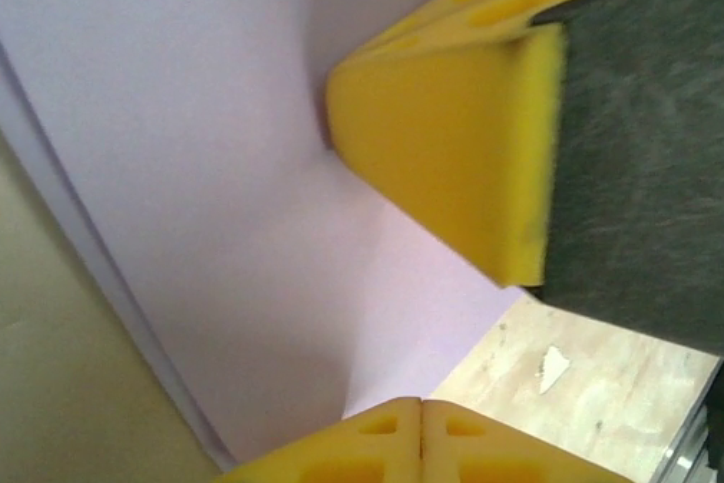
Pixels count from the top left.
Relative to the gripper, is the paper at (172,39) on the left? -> yes
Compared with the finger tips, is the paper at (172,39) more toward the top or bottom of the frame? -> top
